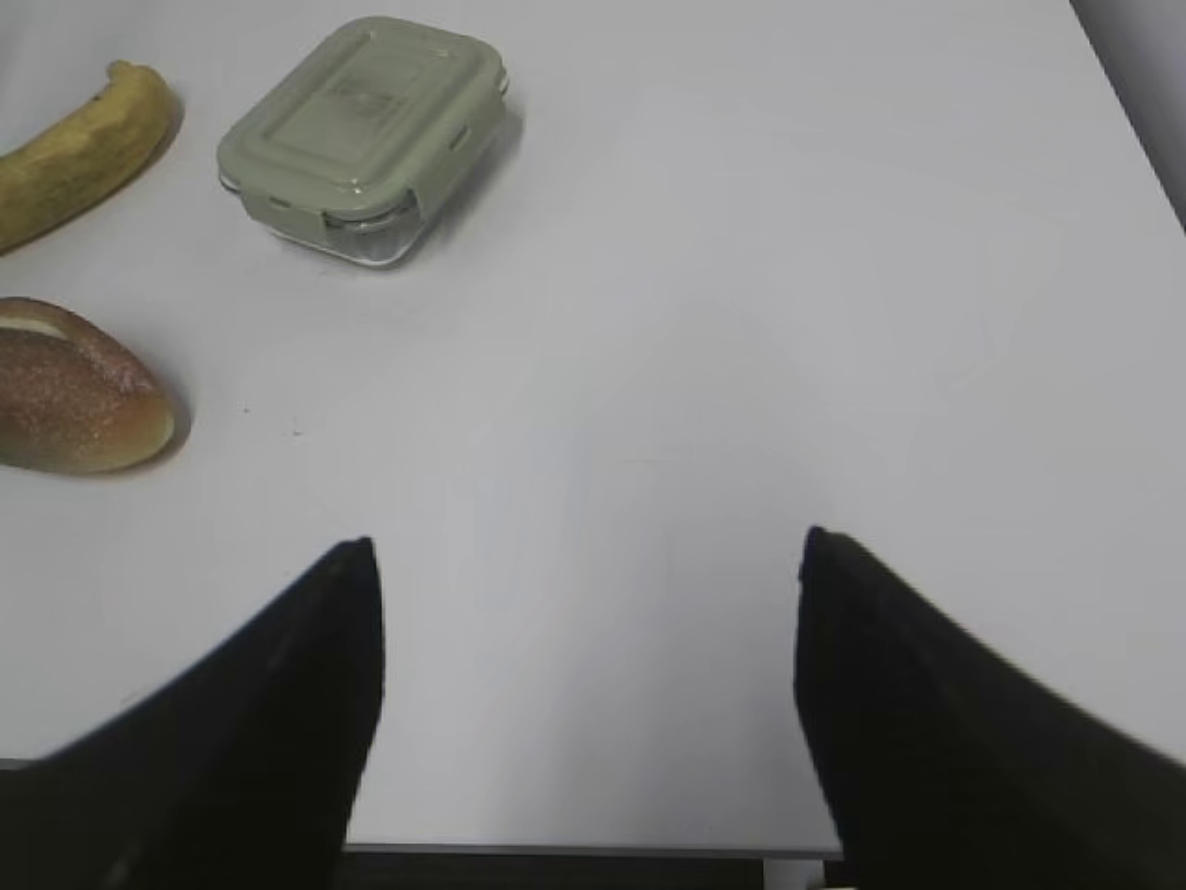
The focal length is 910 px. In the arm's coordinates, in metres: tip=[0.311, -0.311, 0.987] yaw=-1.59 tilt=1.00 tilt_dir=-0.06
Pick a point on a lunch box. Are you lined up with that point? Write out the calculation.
Lunch box: at (362, 136)
Where the gripper would land if it went straight down: (538, 848)
Error right in the image: about -0.089 m
Error up in the image: about 0.304 m
Image right, in the arm's axes = (cos(yaw), sin(yaw)) = (cos(-1.59), sin(-1.59)) = (-0.019, -1.000)
Image up, in the arm's axes = (-sin(yaw), cos(yaw)) = (1.000, -0.019)
Move = error right * image right + error up * image up = -0.089 * (-0.019, -1.000) + 0.304 * (1.000, -0.019) = (0.306, 0.083) m
Goal = tip + move = (0.311, -0.311) + (0.306, 0.083) = (0.617, -0.228) m
Distance to move = sqrt(0.306^2 + 0.083^2) = 0.317 m
Lined up (within 0.02 m)? 0.317 >= 0.02, so no
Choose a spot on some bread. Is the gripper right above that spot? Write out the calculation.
Bread: at (75, 390)
Where the gripper would land if it went straight down: (538, 848)
Error right in the image: about -0.185 m
Error up in the image: about 0.163 m
Image right, in the arm's axes = (cos(yaw), sin(yaw)) = (cos(-1.59), sin(-1.59)) = (-0.019, -1.000)
Image up, in the arm's axes = (-sin(yaw), cos(yaw)) = (1.000, -0.019)
Move = error right * image right + error up * image up = -0.185 * (-0.019, -1.000) + 0.163 * (1.000, -0.019) = (0.167, 0.182) m
Goal = tip + move = (0.311, -0.311) + (0.167, 0.182) = (0.478, -0.129) m
Distance to move = sqrt(0.167^2 + 0.182^2) = 0.247 m
Lined up (within 0.02 m)? 0.247 >= 0.02, so no
